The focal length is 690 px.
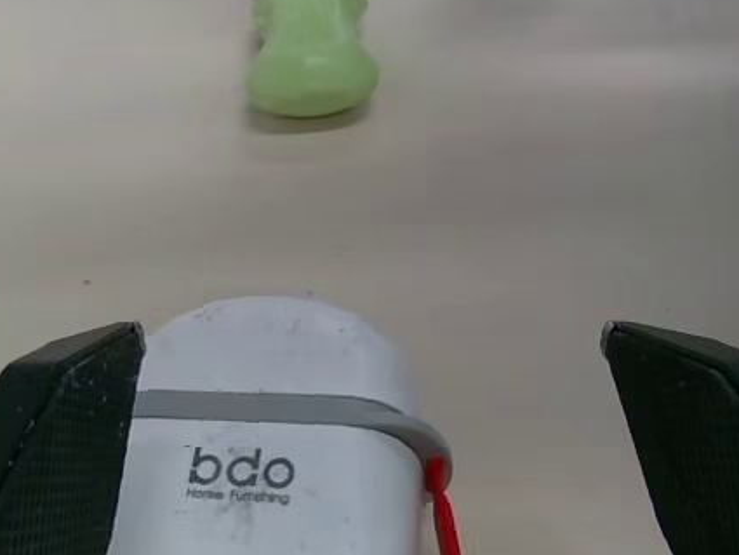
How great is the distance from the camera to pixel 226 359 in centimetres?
13.3

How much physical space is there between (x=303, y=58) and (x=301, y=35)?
0.013 m

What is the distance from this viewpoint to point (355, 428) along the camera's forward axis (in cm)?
12.2

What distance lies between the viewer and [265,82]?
0.810ft

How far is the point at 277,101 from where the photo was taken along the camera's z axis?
249 millimetres

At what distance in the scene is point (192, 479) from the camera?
11.5 cm

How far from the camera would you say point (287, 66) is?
9.59 inches

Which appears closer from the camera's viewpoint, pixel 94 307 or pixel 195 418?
pixel 195 418

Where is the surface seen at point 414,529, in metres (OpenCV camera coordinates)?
(0.008, 0.044, 0.118)

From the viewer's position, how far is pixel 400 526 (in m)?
0.114

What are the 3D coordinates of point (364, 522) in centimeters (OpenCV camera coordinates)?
(-0.1, 4.0, 11.1)

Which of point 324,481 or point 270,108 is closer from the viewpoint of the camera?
point 324,481

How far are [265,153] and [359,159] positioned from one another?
33mm

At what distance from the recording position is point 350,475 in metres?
0.116

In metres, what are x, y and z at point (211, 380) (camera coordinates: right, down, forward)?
(-0.031, 0.020, 0.129)

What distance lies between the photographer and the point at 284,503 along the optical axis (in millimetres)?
112

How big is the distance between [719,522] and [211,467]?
7.7 cm

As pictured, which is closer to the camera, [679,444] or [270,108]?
[679,444]

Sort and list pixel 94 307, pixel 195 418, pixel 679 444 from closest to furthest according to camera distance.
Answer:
pixel 679 444 → pixel 195 418 → pixel 94 307

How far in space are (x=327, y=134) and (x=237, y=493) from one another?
16.1cm

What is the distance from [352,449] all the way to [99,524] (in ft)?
0.156

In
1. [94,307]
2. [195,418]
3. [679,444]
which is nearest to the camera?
[679,444]

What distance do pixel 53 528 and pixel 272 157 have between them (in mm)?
188
